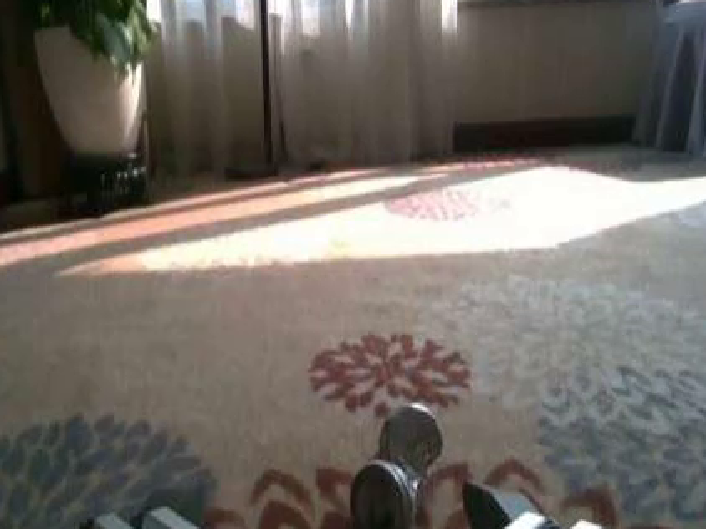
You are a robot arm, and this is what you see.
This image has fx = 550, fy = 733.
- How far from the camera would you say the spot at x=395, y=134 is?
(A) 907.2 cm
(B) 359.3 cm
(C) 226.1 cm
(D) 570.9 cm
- C
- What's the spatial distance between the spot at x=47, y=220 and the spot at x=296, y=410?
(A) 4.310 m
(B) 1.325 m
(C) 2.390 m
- B
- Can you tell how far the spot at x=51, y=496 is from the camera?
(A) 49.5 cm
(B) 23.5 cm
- A
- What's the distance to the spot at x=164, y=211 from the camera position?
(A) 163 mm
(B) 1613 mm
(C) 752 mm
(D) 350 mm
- B
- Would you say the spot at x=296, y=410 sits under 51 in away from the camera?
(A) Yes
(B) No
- A
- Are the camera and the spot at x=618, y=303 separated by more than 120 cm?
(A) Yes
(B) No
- B
